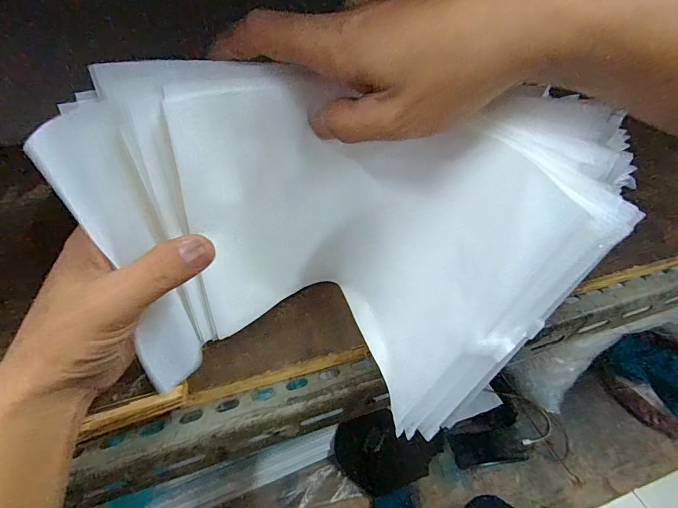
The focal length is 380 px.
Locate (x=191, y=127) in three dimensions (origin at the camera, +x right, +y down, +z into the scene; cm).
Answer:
(-7.1, -6.1, 18.6)

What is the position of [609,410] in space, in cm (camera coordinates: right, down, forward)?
(65.9, 38.2, 93.6)

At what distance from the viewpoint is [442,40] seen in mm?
156

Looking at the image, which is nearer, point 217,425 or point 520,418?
point 217,425

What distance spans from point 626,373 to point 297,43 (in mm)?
1108

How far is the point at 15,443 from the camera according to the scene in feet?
0.590

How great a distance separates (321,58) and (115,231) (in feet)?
0.450

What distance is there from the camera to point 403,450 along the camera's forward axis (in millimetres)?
861

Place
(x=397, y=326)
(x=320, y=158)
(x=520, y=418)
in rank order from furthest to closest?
(x=520, y=418) > (x=397, y=326) > (x=320, y=158)

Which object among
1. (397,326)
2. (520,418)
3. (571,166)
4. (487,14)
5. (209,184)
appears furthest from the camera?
(520,418)

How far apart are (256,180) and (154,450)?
185 millimetres

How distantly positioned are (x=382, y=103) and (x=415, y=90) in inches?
0.68

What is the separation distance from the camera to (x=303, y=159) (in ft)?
0.773

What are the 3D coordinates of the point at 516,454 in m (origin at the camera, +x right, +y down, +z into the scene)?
(0.406, 0.459, 0.877)

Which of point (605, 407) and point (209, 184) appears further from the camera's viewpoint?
point (605, 407)

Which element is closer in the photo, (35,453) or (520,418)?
(35,453)

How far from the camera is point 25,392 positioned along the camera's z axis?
0.595 feet

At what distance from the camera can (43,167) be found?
15.1cm

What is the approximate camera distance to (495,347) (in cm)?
19.0

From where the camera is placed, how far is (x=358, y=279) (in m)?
0.305

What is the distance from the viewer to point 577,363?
0.891 m

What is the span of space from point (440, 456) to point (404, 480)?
0.322 feet

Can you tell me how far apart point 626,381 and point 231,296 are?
41.45 inches
